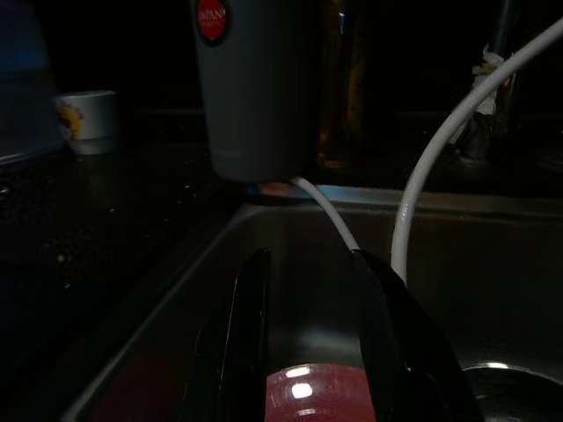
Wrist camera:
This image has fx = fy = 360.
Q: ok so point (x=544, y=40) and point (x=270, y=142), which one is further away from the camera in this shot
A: point (x=270, y=142)
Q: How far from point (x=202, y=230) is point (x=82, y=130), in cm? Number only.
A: 29.9
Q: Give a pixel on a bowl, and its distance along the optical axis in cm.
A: (x=308, y=396), 30.8 cm
